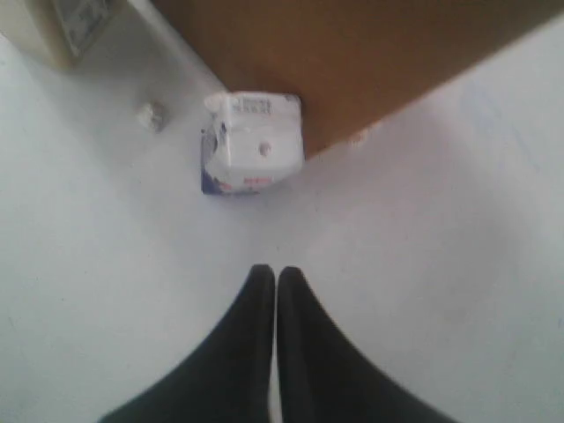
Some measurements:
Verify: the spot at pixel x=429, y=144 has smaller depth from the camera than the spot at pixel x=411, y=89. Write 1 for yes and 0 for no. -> 0
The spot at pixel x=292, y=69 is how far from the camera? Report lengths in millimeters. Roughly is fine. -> 249 mm
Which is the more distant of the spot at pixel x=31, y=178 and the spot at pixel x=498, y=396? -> The spot at pixel x=498, y=396
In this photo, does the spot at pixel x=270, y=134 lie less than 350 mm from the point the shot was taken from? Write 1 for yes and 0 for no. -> 1
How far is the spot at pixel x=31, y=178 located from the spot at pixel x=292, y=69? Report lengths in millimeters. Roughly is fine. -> 197 mm
